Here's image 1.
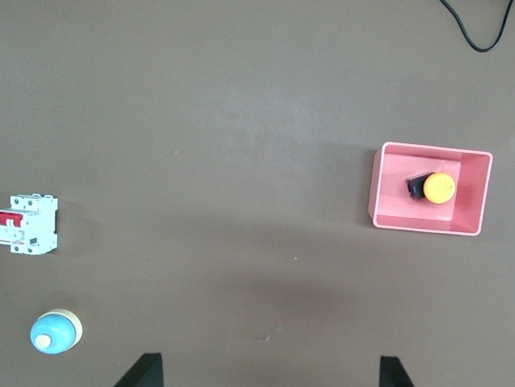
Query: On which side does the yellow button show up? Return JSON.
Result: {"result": "right"}
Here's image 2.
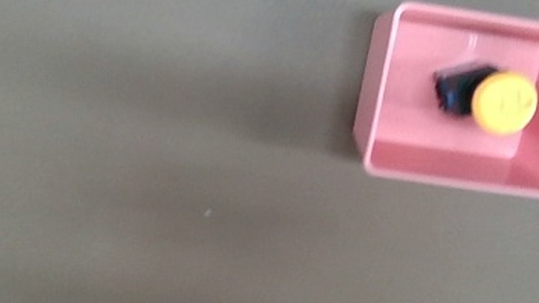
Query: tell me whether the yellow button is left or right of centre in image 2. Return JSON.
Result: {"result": "right"}
